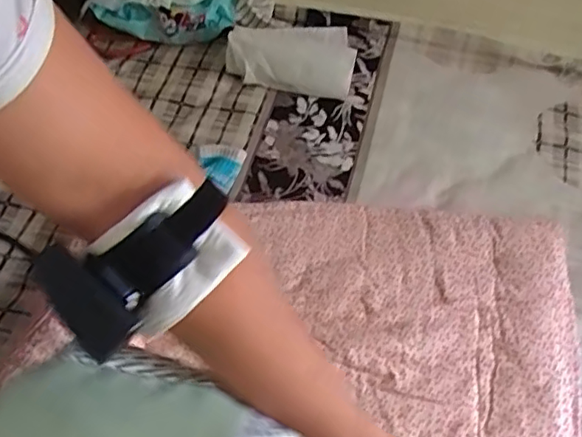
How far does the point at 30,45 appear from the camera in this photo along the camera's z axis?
0.881ft

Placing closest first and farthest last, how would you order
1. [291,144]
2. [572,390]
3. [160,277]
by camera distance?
[160,277] < [572,390] < [291,144]

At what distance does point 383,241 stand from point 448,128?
23.5cm

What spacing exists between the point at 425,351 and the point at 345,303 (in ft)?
0.353

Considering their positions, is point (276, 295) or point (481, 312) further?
point (481, 312)

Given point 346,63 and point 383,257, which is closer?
point 383,257

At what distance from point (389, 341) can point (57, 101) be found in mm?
486

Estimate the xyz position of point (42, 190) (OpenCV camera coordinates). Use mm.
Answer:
(-132, -15, 310)

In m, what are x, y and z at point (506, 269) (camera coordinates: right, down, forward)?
(0.270, 0.063, 0.718)

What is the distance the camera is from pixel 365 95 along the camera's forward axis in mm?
875

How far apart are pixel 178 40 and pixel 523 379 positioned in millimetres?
696

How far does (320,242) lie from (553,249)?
0.299 m

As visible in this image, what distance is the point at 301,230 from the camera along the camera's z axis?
0.745 m

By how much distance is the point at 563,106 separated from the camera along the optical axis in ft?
2.852

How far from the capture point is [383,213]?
76.3 centimetres

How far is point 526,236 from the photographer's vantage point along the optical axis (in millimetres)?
739

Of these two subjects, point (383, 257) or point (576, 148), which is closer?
point (383, 257)

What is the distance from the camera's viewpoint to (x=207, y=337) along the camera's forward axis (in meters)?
0.358

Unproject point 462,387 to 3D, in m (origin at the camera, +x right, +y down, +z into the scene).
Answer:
(0.195, 0.191, 0.651)

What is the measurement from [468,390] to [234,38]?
577mm

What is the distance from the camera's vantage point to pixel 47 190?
309 mm

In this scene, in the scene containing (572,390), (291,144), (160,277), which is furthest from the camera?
(291,144)

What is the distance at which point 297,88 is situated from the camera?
86.7 centimetres
